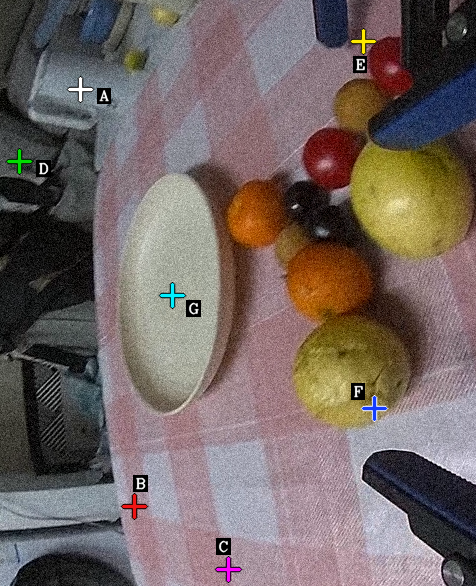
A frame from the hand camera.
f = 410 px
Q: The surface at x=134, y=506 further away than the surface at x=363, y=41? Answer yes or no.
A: Yes.
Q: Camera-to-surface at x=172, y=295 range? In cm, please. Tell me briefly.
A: Close to 35.7 centimeters.
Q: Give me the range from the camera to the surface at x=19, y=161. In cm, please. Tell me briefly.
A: It's about 140.3 centimeters away.
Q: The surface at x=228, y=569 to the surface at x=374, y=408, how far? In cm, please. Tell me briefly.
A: Roughly 22.5 centimeters in a straight line.
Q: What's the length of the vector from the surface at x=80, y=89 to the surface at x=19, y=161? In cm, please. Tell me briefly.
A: That's roughly 77.5 centimeters.
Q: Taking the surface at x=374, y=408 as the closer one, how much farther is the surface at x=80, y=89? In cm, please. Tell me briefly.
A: Around 66.4 centimeters deeper.
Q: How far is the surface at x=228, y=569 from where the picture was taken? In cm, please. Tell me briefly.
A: Depth: 27.6 centimeters.
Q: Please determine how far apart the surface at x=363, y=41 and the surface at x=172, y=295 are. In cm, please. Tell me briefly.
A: I'd say 25.2 centimeters.
